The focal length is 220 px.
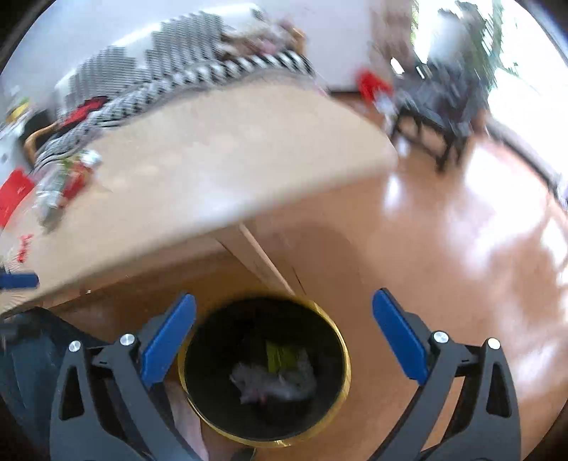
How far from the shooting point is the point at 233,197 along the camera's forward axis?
0.196m

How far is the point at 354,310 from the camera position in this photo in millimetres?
559

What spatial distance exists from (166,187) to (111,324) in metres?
0.611

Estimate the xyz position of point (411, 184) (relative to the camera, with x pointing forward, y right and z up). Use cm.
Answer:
(90.5, 60.8, 23.2)

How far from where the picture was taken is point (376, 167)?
221mm

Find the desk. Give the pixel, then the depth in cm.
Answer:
[220,160], 24.1 cm

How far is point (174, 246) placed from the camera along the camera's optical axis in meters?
0.168

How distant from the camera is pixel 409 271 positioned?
0.624m

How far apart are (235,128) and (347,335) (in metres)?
0.541

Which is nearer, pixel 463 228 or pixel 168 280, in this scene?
pixel 168 280

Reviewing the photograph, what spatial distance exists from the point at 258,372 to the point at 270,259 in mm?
355

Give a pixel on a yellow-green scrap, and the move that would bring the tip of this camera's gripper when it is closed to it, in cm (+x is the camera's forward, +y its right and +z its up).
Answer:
[280, 353], offset (29.8, -1.0, -22.9)

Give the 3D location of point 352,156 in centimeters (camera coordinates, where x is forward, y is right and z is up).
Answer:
(23.5, 7.9, 8.9)

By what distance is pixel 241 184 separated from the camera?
0.680 feet

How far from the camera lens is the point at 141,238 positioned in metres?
0.170

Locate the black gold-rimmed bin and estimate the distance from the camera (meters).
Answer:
(342,355), 0.263 meters

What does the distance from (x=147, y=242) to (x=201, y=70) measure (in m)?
0.979

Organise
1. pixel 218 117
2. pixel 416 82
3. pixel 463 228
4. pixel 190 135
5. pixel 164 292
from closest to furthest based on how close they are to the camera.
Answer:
pixel 190 135
pixel 218 117
pixel 164 292
pixel 463 228
pixel 416 82

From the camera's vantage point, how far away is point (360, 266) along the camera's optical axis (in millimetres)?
646

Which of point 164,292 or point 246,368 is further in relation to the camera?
point 164,292
